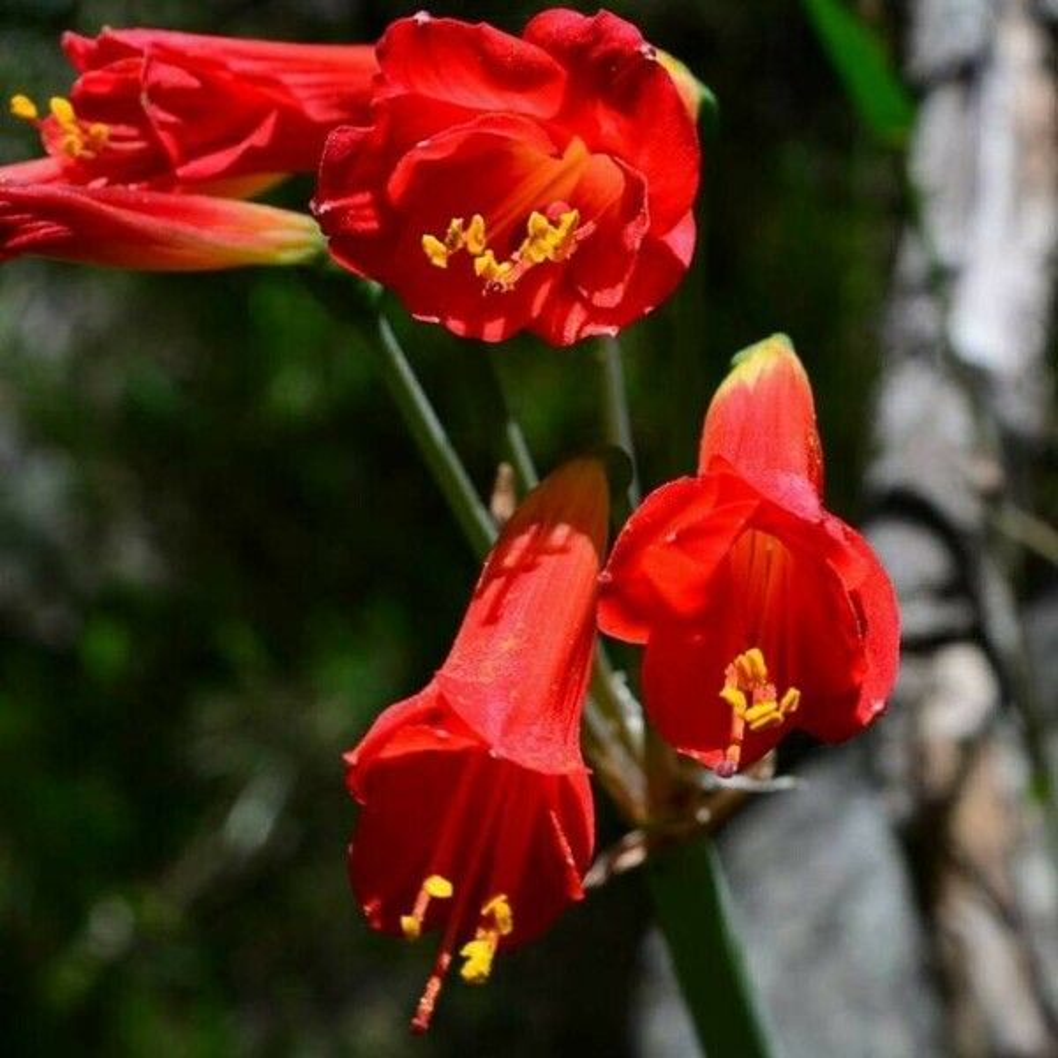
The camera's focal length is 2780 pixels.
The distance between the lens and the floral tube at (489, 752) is 251mm.
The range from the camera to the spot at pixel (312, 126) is 281mm.
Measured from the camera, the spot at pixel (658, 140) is 259mm away.
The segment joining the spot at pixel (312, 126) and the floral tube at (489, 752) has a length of 70mm.
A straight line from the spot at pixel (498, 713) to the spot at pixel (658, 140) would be 56mm long.
